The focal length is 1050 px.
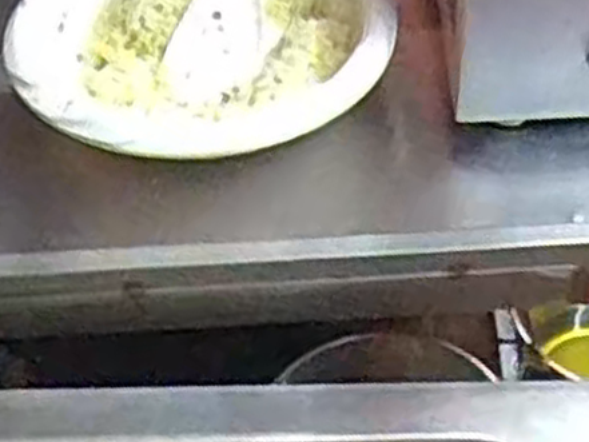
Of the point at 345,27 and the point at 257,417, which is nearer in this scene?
the point at 257,417

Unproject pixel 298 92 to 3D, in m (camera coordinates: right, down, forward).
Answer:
(0.002, -0.077, 0.625)

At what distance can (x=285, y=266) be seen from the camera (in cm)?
58.7

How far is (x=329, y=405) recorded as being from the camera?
1.967 feet

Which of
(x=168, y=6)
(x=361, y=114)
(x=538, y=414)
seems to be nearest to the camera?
(x=538, y=414)

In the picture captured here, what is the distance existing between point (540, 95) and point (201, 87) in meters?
0.218

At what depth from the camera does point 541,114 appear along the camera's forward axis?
651mm

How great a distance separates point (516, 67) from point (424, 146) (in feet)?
0.260

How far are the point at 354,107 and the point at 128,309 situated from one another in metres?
0.181

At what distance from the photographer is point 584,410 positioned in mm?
585

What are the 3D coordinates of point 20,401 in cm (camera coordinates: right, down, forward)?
(-15.3, 10.1, 61.0)

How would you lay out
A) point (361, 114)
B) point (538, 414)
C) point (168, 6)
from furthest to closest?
point (168, 6) > point (361, 114) > point (538, 414)

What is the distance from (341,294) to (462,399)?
0.300ft

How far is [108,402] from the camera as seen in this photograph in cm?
60.5

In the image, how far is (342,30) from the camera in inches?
26.93

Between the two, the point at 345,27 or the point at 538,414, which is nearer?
the point at 538,414

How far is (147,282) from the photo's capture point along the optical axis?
596 millimetres

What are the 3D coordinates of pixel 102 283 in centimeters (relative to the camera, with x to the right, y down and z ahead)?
(-10.7, 3.5, 60.1)

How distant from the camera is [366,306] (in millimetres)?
617

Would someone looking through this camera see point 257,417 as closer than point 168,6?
Yes

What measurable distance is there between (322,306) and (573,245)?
0.149 m

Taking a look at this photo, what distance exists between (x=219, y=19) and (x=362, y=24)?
0.102 m

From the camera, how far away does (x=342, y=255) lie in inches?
23.00
